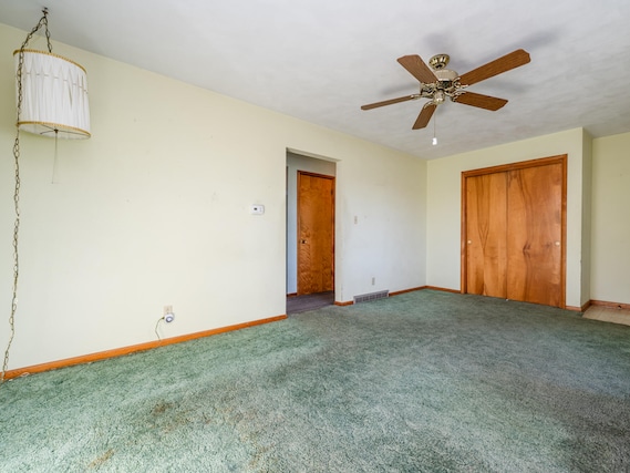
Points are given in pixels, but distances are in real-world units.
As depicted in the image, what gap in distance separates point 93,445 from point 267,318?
6.99ft

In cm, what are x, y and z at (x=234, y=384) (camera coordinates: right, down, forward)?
(-57, 106, 209)

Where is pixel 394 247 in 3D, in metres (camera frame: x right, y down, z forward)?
(1.44, 0.20, 5.12)

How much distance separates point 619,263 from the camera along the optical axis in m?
4.05

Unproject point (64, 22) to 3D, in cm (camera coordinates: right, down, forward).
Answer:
(-182, -156, 219)

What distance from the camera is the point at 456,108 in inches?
129

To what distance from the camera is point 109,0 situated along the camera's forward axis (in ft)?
6.38

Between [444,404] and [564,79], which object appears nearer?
[444,404]

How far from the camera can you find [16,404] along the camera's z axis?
6.23ft

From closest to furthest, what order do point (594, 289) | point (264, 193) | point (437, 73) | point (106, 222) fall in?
point (437, 73) < point (106, 222) < point (264, 193) < point (594, 289)

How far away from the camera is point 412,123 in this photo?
12.4 ft

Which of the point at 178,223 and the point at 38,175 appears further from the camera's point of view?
the point at 178,223

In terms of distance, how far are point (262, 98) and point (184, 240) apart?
1.77 metres

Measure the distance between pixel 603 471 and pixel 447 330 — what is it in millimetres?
1921

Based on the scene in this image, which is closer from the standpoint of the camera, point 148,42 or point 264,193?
point 148,42

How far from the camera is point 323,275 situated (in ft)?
18.4

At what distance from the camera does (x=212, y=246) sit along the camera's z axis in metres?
3.18

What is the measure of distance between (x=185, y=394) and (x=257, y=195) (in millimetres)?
2192

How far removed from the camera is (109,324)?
2616 millimetres

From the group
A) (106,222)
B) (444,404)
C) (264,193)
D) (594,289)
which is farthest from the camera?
(594,289)

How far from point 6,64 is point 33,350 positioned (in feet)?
7.08

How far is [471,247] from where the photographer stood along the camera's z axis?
16.9 ft

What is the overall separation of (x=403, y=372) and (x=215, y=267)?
215 cm
